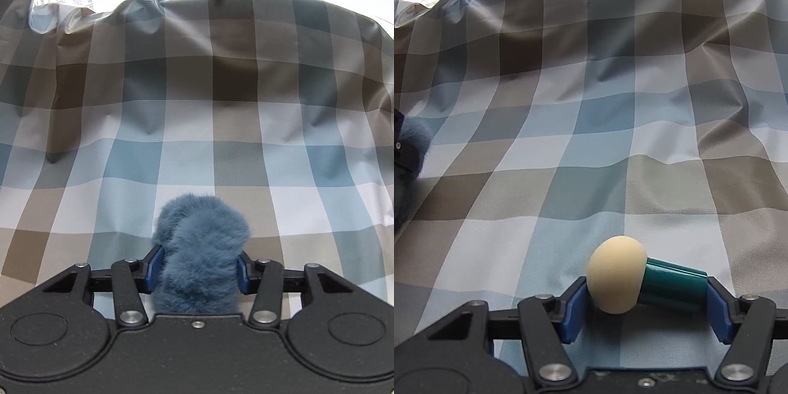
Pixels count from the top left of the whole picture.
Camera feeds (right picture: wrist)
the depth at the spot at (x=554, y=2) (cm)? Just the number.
37.0
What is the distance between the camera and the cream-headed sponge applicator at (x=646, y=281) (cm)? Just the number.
13.1
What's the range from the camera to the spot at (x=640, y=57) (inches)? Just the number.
13.9
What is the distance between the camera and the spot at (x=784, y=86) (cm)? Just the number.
30.3
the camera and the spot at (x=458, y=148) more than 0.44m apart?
No
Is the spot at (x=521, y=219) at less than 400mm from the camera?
Yes
